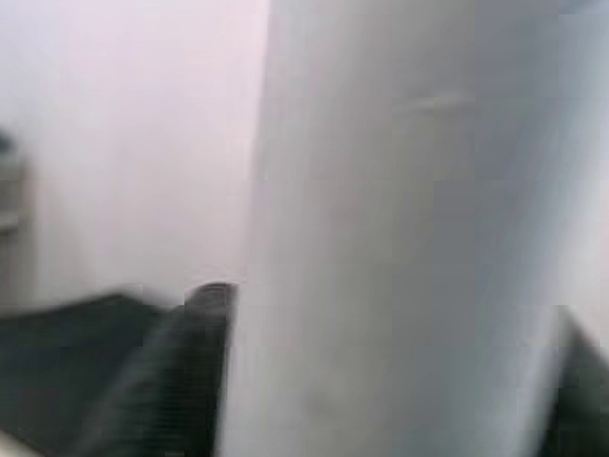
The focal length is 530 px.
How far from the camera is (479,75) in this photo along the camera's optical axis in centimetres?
7.1

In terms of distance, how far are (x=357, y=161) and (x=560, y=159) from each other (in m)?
0.03

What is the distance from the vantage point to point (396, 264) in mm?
76

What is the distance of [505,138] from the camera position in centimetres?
7.3

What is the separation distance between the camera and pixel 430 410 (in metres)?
0.08

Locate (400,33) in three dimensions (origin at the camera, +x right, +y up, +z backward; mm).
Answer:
(13, 26, -72)

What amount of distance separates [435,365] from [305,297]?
0.071 ft

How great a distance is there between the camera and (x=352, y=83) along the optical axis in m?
0.07

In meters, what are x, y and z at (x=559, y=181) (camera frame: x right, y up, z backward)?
(0.037, 0.007, -0.077)

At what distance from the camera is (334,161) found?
0.254 ft

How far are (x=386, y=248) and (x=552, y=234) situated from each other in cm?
2.6

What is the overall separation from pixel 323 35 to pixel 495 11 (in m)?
0.02

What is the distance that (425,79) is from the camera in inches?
2.83

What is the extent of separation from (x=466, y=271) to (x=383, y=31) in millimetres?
35

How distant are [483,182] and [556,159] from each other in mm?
12

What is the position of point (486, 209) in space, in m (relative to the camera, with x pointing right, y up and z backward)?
(0.026, 0.003, -0.075)

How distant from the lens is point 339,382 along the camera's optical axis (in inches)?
3.14

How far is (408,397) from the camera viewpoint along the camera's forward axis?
79 mm
